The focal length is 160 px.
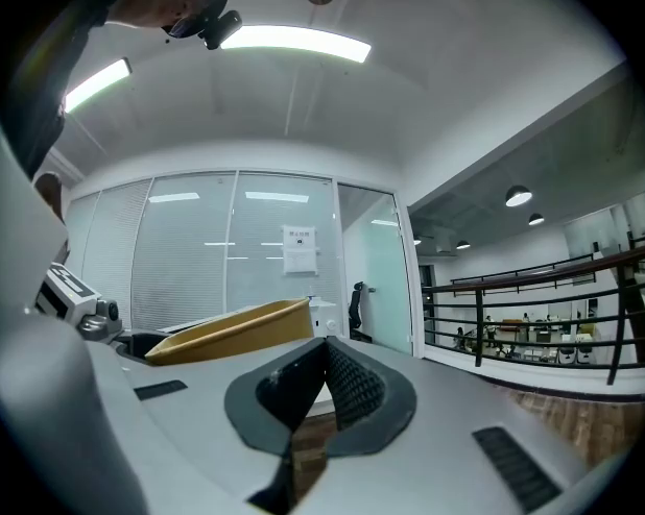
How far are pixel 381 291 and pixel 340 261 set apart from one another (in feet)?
3.61

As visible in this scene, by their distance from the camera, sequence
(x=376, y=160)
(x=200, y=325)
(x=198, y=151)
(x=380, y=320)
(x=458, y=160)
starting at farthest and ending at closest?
(x=380, y=320) > (x=376, y=160) > (x=198, y=151) > (x=458, y=160) > (x=200, y=325)

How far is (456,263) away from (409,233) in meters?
4.51

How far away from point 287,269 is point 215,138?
1.91 meters

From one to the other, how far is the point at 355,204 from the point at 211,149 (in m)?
1.98

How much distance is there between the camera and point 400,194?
203.1 cm

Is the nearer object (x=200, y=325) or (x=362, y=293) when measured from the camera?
(x=200, y=325)

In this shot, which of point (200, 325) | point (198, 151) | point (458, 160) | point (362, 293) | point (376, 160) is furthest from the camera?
point (362, 293)

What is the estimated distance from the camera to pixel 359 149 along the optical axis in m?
2.02

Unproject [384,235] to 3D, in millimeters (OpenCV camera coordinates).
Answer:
(888, -324, 2156)

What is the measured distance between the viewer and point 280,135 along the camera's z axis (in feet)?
5.67

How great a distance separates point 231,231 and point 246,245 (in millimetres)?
207

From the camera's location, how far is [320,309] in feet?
2.05

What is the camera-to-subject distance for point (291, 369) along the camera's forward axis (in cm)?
7.1

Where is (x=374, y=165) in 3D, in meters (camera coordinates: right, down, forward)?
(0.735, -1.333, 2.023)

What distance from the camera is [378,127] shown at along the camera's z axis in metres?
2.08

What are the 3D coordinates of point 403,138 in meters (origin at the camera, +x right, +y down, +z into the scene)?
(1.227, -1.847, 1.925)

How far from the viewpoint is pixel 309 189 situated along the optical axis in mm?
1672

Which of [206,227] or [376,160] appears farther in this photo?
[376,160]

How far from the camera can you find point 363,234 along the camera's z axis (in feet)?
7.85

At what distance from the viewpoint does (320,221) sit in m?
1.62

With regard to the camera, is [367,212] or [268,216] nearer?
[268,216]

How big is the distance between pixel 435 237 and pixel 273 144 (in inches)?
184.73
